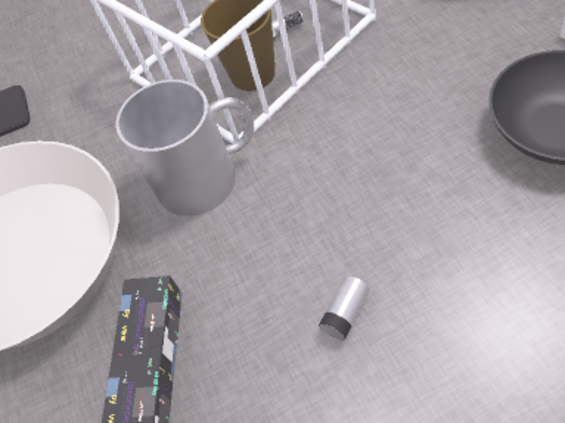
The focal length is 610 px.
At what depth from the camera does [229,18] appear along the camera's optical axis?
694mm

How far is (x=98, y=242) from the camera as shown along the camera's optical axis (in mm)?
627

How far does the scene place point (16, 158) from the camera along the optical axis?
0.671m

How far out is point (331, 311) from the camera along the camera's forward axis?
0.518 metres

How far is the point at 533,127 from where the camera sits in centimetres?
61.1

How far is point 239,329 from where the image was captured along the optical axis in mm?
552

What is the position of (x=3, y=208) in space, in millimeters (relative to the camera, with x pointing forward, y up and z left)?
(674, 3, 302)

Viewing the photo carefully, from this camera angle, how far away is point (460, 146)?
61.8 centimetres

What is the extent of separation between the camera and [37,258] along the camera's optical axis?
0.629 metres

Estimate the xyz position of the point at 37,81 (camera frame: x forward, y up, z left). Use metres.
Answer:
(0.785, 0.164, 0.309)

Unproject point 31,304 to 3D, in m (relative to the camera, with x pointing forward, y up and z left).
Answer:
(0.601, -0.091, 0.243)

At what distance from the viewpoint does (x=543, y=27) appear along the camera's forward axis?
27.10 inches
